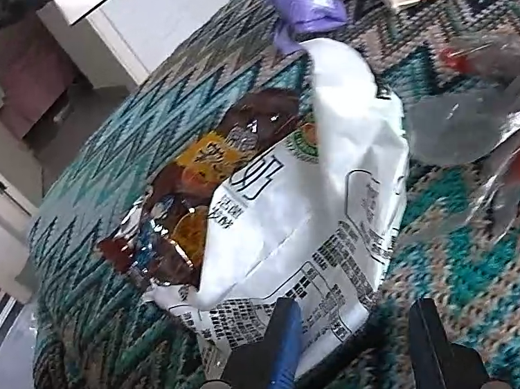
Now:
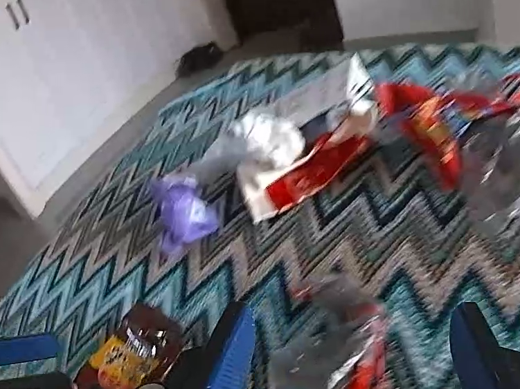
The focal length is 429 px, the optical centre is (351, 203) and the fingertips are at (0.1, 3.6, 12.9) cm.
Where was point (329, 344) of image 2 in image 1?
[493, 101]
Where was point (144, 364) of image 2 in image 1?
[243, 158]
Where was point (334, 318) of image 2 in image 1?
[496, 86]
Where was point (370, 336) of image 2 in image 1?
out of view
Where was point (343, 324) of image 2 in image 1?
[510, 81]
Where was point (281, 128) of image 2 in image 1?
out of view
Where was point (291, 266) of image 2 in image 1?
[437, 47]
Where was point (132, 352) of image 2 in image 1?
[232, 146]
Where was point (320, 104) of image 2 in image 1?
out of view
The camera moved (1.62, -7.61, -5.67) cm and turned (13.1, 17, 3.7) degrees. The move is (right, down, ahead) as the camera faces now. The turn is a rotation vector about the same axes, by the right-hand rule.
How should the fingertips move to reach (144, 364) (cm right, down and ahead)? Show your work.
Same point in image 1: (243, 158)
Lens distortion: too large to triangulate
Depth ≈ 24.0 cm
Right of the camera ≈ -13.4 cm
Down from the camera ≈ 10.5 cm
Offset = (right, down, depth) - fingertips = (-13.4, 10.5, 24.0) - (0.1, 3.6, 12.9) = (-13.5, 6.9, 11.1) cm
Between the fingers? no
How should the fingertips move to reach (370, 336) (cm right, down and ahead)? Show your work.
Same point in image 1: out of view, so can't triangulate
Depth ≈ 20.6 cm
Right of the camera ≈ 0.9 cm
Down from the camera ≈ 6.6 cm
Offset = (right, down, depth) - fingertips = (0.9, 6.6, 20.6) - (0.1, 3.6, 12.9) = (0.8, 3.0, 7.7) cm
Between the fingers? no
